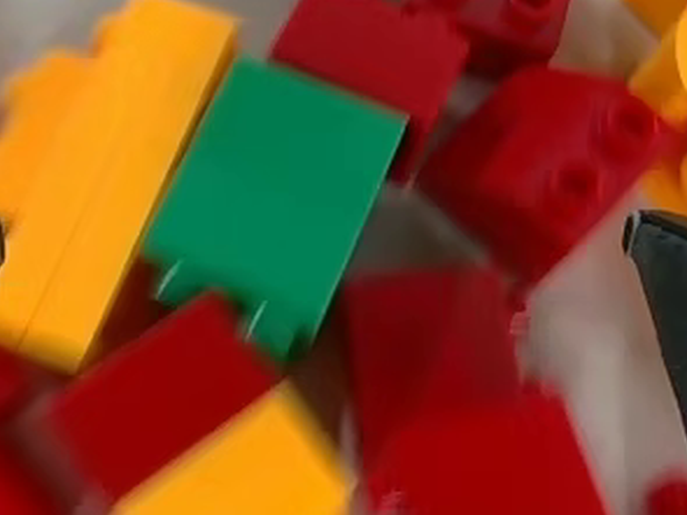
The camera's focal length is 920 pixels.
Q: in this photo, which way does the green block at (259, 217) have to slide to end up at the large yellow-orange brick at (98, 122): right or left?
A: Left
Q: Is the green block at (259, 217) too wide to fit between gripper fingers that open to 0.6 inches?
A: Yes
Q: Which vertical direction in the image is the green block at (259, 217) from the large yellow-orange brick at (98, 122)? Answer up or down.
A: Down
